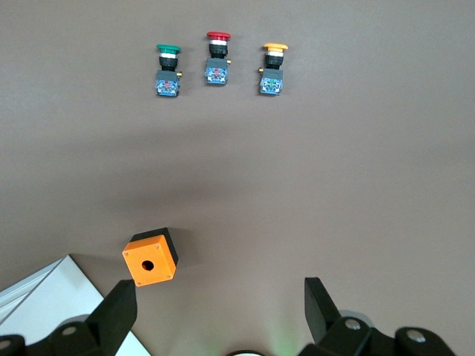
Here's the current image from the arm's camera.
Q: What planar move lines the claw up with the green cap, no forward motion in centimeters? Answer in a sentence.
A: To aim the arm at the green cap, jog it 10.0 centimetres to the left and 22.8 centimetres up.
Q: In gripper-forward terms, how far away is the green cap from the tips in centimeters? Answer in a sentence.
A: The approach depth from the fingertips to the green cap is about 30.6 centimetres.
Q: Tell me the along-axis distance from the gripper's tips to the orange box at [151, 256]. Answer in centimeters. Answer in a sentence.
A: Along the tool axis, the orange box sits beyond the tool tip by 33.5 centimetres.
Q: I need the distance between the fingertips and the red-capped button. Answer in centimeters. Tell me briefly.
A: The red-capped button lies roughly 39.0 centimetres from the fingertips.
Q: Work out how far left or right the orange box is from the claw. Answer in centimeters. Answer in a sentence.
A: Laterally, the orange box lies away from the gripper tips by 14.3 centimetres to the left.
